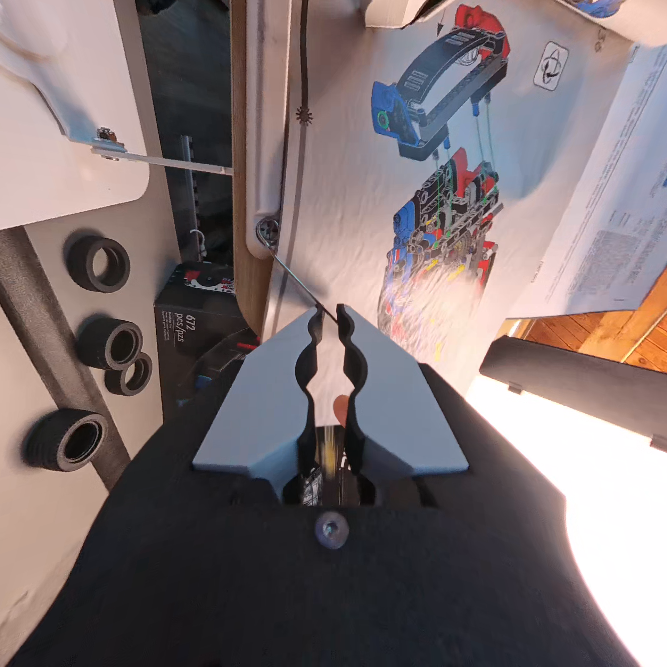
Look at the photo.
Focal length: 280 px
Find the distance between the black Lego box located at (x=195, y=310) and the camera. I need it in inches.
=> The black Lego box located at (x=195, y=310) sits about 11.7 inches away.
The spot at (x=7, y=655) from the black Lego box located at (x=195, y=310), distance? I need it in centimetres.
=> Around 28.9 centimetres, point to point.
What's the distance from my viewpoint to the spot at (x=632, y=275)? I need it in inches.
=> Maybe 11.3 inches.
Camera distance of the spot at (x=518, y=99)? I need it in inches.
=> About 5.4 inches.
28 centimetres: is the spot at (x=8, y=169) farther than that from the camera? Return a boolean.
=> false
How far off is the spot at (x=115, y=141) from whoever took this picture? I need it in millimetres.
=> That's 211 millimetres.
